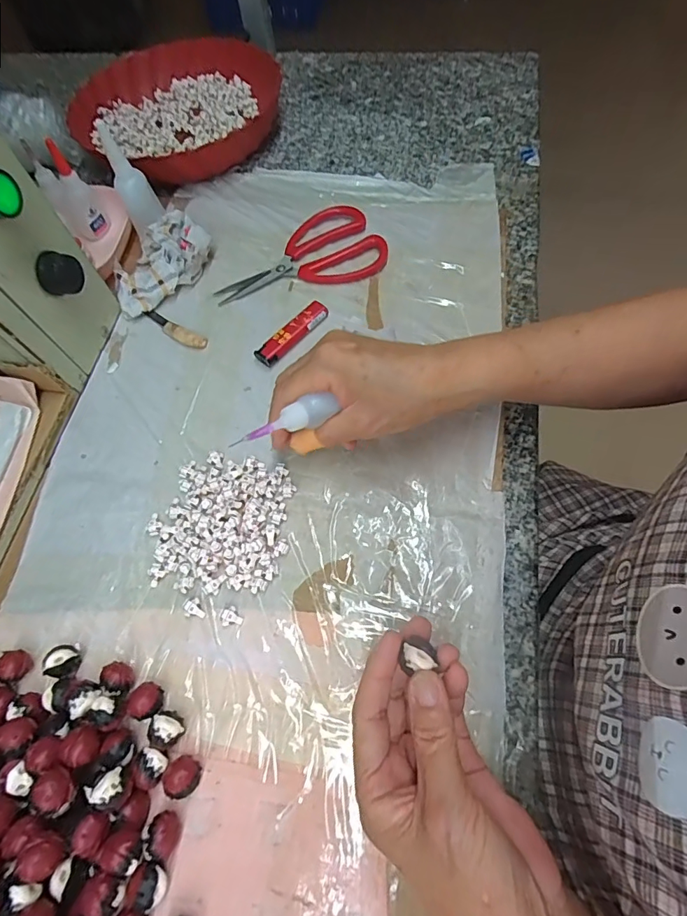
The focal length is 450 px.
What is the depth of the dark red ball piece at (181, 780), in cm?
26.1
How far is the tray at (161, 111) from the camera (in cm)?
53.0
